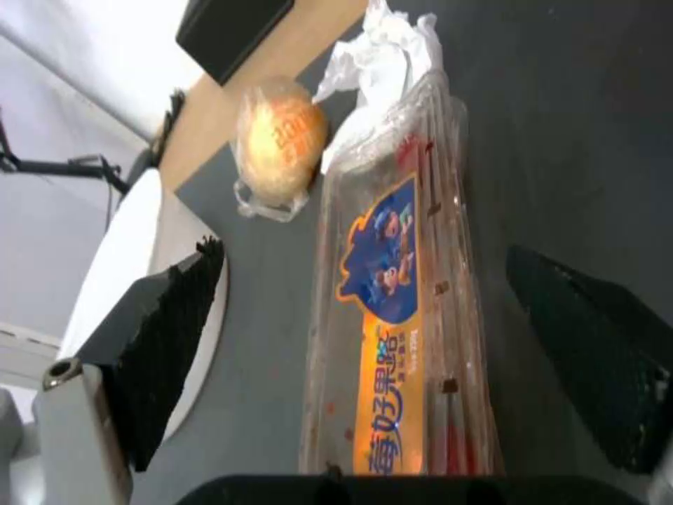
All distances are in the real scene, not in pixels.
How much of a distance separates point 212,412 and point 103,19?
72.8 cm

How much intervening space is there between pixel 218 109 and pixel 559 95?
558mm

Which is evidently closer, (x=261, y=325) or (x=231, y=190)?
(x=261, y=325)

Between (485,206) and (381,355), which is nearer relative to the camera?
(381,355)

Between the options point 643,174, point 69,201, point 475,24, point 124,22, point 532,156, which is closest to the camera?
point 643,174

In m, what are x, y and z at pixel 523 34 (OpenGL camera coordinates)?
(0.118, 0.103, -0.218)

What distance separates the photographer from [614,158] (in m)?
0.161

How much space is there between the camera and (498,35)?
23.2 cm

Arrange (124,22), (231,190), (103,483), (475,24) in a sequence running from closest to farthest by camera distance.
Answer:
(103,483), (475,24), (231,190), (124,22)

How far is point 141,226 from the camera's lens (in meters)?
0.434

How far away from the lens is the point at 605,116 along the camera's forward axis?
17.0 cm

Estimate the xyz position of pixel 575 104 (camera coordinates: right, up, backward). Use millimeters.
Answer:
(126, 58, -182)

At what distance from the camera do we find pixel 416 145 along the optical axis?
0.210 metres

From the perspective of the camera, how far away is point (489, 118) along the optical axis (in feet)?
0.706

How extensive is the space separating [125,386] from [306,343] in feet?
0.640

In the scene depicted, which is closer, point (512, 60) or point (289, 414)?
point (512, 60)

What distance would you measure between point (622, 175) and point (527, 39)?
9.5cm

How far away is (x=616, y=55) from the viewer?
0.176 meters

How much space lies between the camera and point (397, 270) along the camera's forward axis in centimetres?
18.0

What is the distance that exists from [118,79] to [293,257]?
2.566 feet

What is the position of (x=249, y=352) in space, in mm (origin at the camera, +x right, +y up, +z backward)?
(-81, -70, -308)

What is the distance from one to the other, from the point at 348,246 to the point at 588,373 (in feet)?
0.477

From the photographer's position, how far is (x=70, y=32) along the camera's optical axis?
74.6cm
